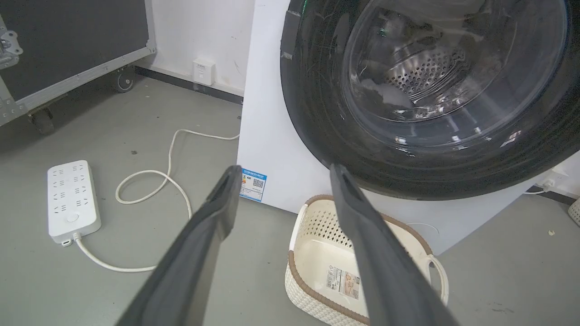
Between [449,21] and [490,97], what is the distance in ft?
0.512

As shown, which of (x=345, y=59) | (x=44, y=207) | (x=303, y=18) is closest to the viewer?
(x=303, y=18)

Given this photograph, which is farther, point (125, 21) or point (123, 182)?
point (125, 21)

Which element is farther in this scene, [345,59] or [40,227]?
[40,227]

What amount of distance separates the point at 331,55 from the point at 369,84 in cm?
10.3

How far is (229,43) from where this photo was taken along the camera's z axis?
0.921 meters

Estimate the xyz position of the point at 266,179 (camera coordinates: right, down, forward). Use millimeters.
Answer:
(-54, 55, 565)

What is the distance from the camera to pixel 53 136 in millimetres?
700

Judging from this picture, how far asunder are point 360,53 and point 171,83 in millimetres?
1034

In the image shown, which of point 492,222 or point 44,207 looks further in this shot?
point 492,222

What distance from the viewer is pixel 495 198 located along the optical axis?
0.453 metres

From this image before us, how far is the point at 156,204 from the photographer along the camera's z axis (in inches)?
23.41

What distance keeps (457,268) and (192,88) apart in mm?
1272

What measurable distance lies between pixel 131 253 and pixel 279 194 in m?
0.367

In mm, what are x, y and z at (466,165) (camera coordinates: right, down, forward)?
(313, 14, 378)

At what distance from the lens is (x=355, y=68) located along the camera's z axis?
385 mm

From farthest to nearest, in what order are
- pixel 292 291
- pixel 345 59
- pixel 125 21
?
1. pixel 125 21
2. pixel 292 291
3. pixel 345 59

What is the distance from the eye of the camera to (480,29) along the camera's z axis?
0.321 m

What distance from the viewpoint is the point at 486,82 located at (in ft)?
1.188

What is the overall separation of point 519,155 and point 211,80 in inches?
41.79

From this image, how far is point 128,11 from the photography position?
796mm

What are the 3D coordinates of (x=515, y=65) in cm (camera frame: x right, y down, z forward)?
(35.9, -14.6, 32.7)

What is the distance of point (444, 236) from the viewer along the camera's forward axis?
554 mm
